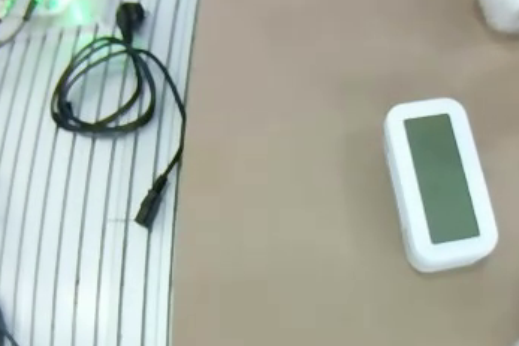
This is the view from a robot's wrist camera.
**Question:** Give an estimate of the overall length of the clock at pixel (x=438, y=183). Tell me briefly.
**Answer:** The actual length of the clock at pixel (x=438, y=183) is close to 0.141m.

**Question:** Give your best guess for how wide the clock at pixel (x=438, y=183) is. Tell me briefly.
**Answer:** The physical width of the clock at pixel (x=438, y=183) comes out to 0.074m.

